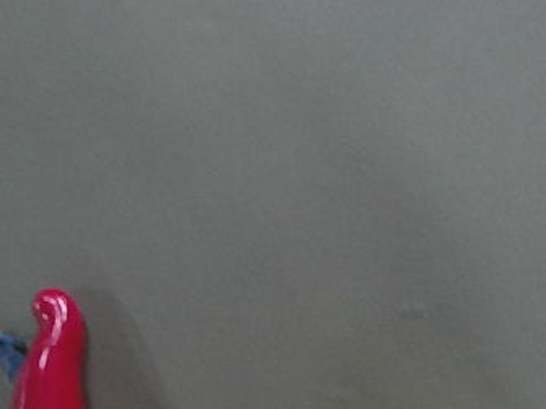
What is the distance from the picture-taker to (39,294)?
21.5 cm

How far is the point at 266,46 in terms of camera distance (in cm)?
22.0

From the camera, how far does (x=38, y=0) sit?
23.0 cm

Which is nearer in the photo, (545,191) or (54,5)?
(545,191)

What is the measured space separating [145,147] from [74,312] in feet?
0.171

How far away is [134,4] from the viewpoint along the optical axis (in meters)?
0.226

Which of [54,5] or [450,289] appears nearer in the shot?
[450,289]

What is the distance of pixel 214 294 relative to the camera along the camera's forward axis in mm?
216

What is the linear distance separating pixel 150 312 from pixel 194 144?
5.1cm

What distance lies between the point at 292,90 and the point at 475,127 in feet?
0.172

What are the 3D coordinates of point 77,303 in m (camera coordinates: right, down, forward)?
(-0.058, 0.029, 0.222)

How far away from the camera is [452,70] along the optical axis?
21.2cm

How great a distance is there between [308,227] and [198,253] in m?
0.033

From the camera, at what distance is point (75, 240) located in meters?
0.223

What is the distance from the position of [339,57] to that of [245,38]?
1.11 inches

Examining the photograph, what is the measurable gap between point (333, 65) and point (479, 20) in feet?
0.140

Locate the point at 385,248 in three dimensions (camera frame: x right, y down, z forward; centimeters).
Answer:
(3.2, 1.2, 21.1)

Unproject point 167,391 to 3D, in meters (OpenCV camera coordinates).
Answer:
(-0.031, 0.054, 0.216)

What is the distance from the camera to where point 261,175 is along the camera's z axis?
21.7cm

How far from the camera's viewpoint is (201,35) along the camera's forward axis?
0.223m
